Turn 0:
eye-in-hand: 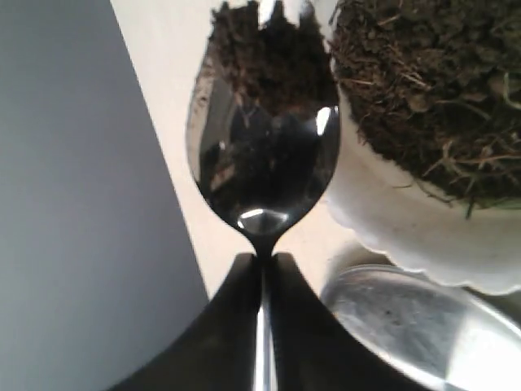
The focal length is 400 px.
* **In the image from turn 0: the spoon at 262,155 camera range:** 103 millimeters
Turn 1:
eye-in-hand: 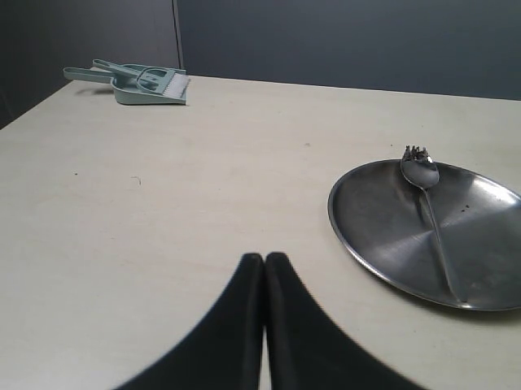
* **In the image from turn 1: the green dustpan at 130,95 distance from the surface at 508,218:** 500 millimeters
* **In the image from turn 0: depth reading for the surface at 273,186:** 105 millimeters
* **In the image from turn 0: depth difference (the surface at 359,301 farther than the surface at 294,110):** 193 millimeters
